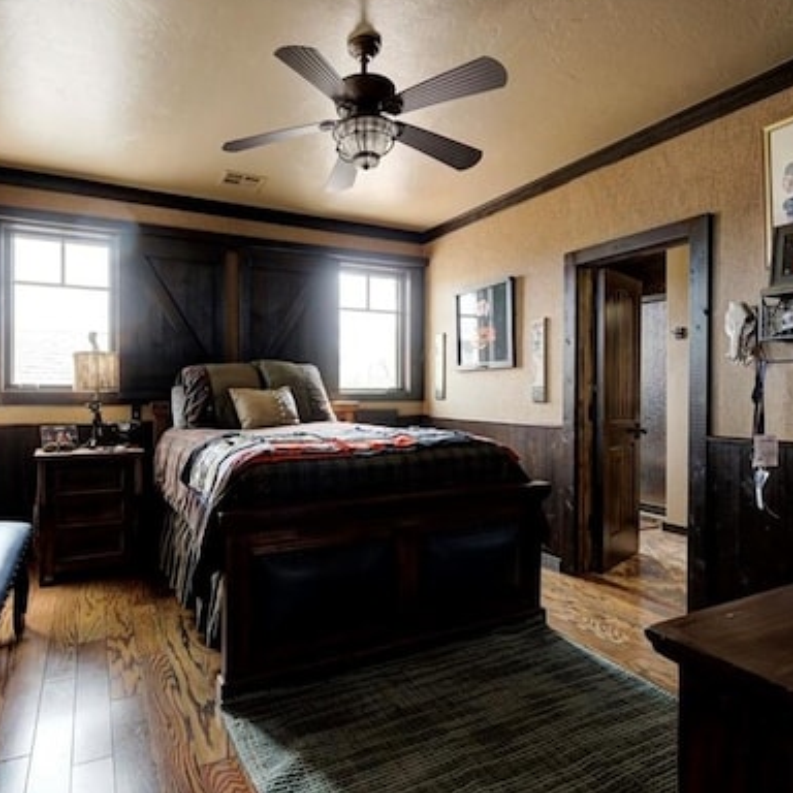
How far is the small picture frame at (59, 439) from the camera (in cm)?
376.4
